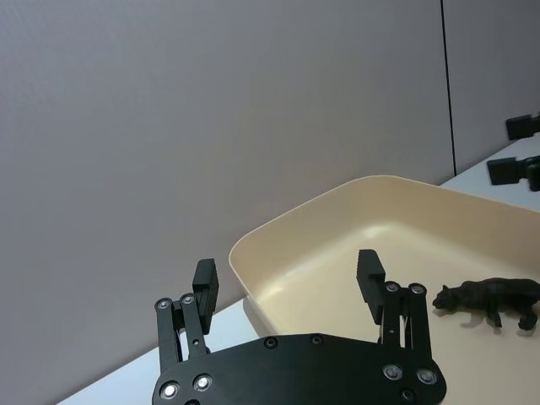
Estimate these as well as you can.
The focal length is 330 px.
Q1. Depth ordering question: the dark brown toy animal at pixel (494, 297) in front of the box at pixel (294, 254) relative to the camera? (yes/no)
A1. yes

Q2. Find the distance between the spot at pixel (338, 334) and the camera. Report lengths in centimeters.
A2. I'd estimate 33.3 centimeters.

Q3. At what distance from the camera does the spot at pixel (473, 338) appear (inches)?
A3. I'd say 11.5 inches.

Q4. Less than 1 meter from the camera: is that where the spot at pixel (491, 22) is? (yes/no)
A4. yes

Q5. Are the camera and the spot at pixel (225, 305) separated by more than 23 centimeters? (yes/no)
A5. yes

